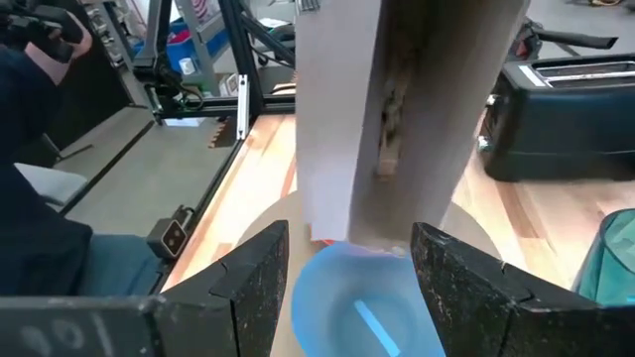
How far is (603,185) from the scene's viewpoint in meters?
0.507

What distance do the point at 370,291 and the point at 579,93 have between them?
39.3 cm

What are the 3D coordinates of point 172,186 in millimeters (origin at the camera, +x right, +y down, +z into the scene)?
(-1011, 39, 2145)

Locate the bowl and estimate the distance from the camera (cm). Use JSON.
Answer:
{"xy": [362, 303], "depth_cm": 40.1}

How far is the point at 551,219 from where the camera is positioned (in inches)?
18.52

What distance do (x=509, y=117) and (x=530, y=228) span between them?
168mm

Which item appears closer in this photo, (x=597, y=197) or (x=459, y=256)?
(x=459, y=256)

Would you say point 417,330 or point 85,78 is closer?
point 417,330

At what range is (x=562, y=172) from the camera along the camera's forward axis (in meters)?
0.509

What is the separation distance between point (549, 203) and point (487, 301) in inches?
20.97

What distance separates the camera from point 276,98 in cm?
86.4

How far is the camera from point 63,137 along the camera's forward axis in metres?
2.712

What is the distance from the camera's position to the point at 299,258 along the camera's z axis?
0.468 meters

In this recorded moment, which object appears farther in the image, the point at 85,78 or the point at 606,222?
the point at 85,78

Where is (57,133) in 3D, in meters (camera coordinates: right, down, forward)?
(-2.225, -0.400, 2.657)

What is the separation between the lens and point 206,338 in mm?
48

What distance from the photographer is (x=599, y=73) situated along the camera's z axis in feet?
1.557

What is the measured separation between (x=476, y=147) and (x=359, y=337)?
43.3 centimetres
